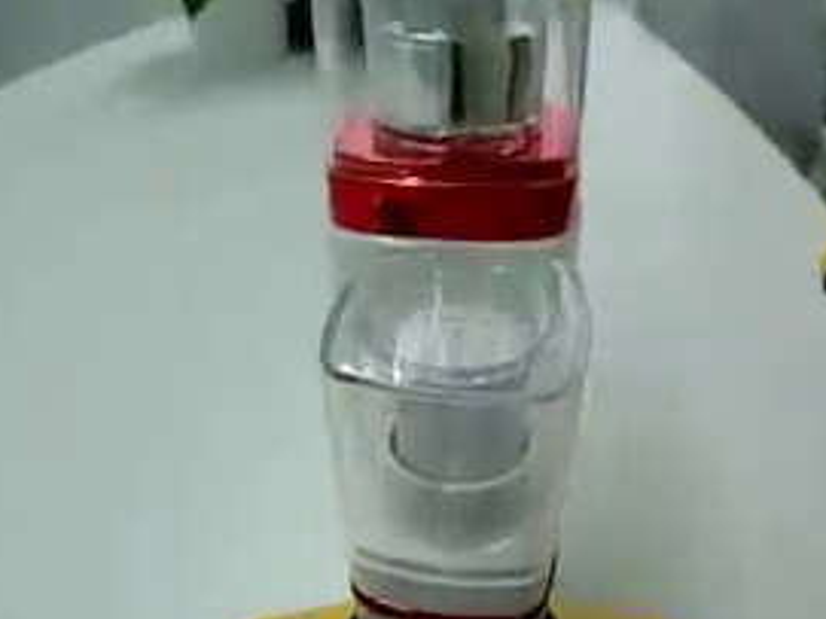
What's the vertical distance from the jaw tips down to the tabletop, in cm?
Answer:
4.7
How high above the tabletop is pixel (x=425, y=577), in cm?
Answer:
9.1
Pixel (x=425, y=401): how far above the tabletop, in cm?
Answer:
11.8
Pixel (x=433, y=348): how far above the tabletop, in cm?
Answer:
12.0
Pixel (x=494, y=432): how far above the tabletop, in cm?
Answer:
11.5
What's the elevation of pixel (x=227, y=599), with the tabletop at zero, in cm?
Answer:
0.0
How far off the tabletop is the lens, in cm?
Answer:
16.1
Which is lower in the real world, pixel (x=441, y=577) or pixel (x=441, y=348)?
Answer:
pixel (x=441, y=577)
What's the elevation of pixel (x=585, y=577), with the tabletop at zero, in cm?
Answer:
0.0
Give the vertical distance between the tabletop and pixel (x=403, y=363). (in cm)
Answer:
11.9
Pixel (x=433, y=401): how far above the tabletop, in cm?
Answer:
11.8
